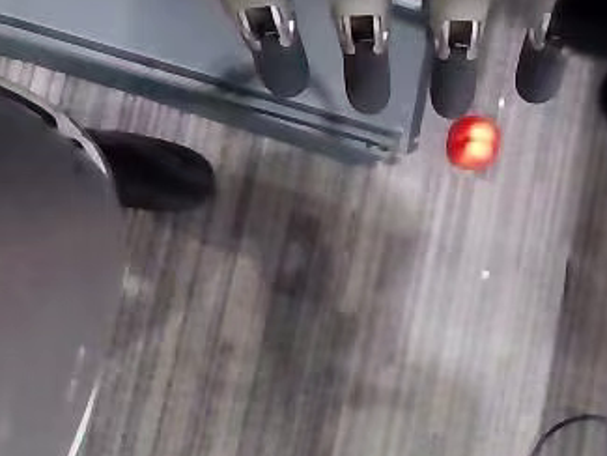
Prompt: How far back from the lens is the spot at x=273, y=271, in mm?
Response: roughly 607 mm

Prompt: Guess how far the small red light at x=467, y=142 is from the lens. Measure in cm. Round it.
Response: roughly 60 cm

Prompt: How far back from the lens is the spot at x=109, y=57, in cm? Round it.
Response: roughly 45 cm

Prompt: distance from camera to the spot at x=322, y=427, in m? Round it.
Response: roughly 0.61 m

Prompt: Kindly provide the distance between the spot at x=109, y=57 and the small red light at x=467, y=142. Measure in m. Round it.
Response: roughly 0.34 m

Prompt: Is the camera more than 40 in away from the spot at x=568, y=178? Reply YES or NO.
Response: NO

